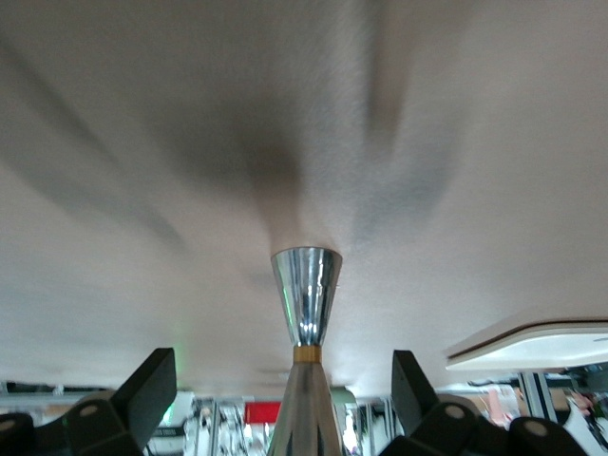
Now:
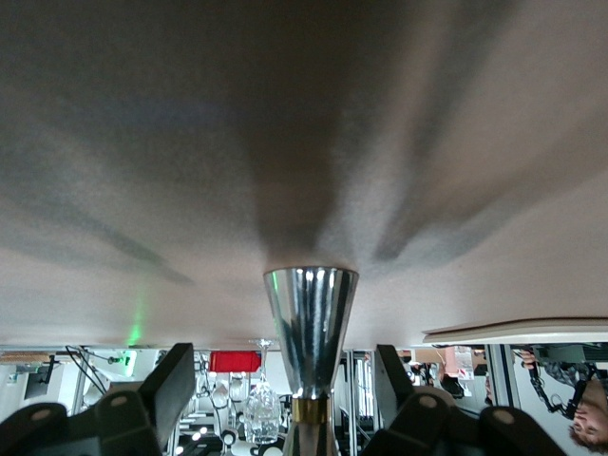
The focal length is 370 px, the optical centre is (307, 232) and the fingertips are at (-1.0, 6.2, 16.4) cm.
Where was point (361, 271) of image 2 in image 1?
[343, 253]
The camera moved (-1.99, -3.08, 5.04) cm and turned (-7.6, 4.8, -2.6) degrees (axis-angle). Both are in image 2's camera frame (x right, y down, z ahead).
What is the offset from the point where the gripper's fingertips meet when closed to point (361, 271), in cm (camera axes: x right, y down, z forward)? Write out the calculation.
In image 1: (343, 253)
Lens distortion: small
Without the rotation = (343, 253) rotated by (7.6, -4.8, 2.6) degrees = (312, 205)
Shift in y = 205 - 271 = -66 px
Pixels from centre = 205 - 232 = -27 px
Depth = (focal length × move down - pixels from centre × move ahead) / shift = (370 × (-3.08) - (-27) × 5.04) / (-66) = (-1139.6 - (-136.08)) / (-66) = -1003.52 / (-66) = 15.2 cm
Right of the camera = (x - centre x) × depth / focal length = (361 - 307) × 15.2 / 370 = 2.2 cm
Down from the camera = (y - centre y) × depth / focal length = (271 - 232) × 15.2 / 370 = 1.6 cm
From the fingertips = (right, down, depth) - fingertips = (2.2, 1.6, 15.2) - (-1.0, 6.2, 16.4) = (3.2, -4.6, -1.2) cm
Is that point where the fingertips would close? no
